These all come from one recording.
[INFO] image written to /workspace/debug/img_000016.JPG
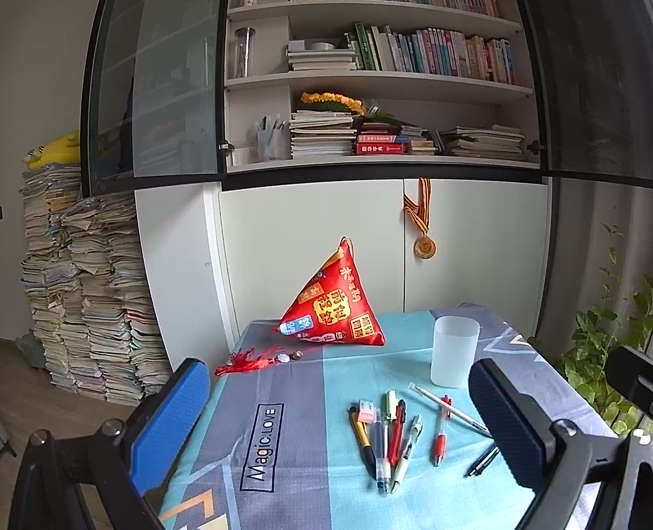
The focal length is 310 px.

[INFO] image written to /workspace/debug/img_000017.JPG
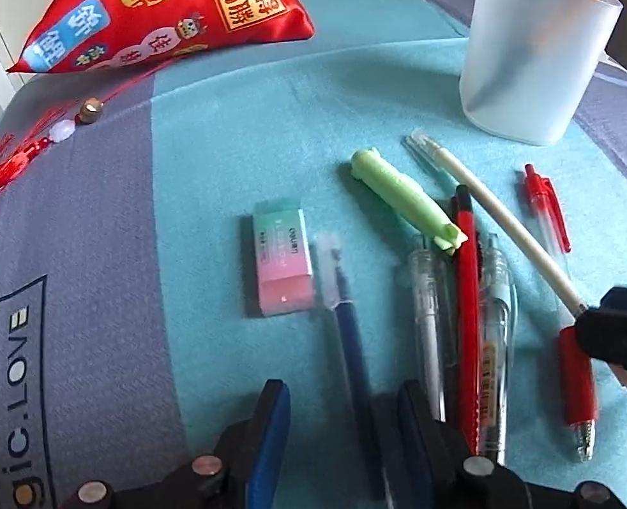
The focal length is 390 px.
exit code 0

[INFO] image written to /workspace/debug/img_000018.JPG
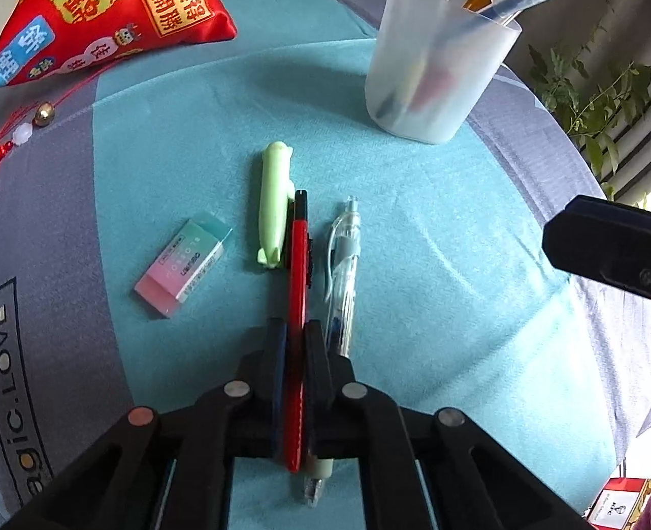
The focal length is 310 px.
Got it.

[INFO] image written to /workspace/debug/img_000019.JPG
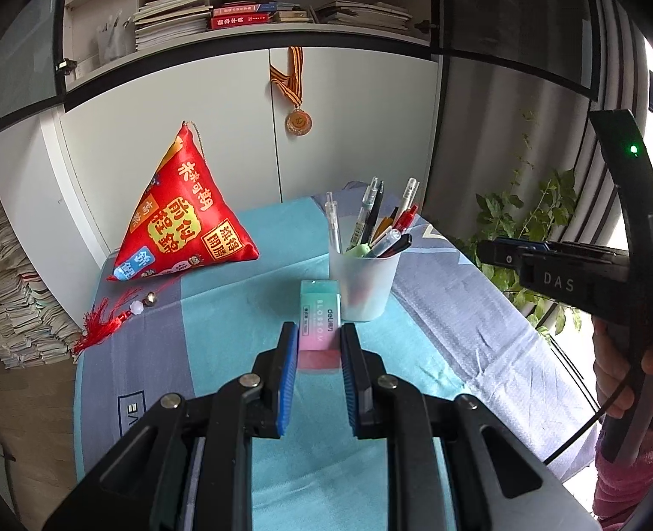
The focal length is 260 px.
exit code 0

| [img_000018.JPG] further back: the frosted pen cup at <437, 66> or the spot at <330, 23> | The spot at <330, 23> |
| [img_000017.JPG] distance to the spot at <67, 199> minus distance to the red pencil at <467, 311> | 2.5 inches |
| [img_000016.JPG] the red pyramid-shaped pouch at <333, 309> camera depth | 21.6 inches |
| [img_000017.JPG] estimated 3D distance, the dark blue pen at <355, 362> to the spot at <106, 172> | 6.6 inches |
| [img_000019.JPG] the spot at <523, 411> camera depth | 7.4 inches |
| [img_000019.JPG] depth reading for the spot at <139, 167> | 18.5 inches |
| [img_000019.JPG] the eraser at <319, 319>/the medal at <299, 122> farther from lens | The medal |
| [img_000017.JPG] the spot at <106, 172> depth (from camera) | 7.7 inches |
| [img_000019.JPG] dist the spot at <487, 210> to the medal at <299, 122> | 20.2 inches |
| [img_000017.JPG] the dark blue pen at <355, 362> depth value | 5.1 inches |
